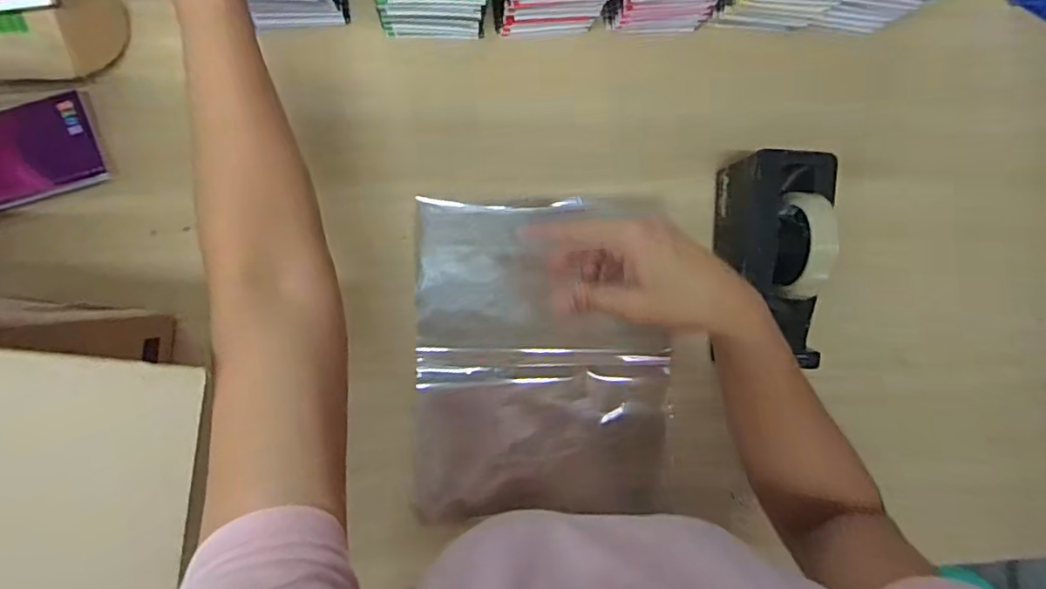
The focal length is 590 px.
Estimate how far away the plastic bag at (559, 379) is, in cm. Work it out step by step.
Edges: (542, 198), (542, 508)
Real size: about 31.0 cm
Apparent size = 508 - 198 = 310 px
Depth = focal length * real size / apparent size = 590 * 31.0 / 310 = 59.0 cm
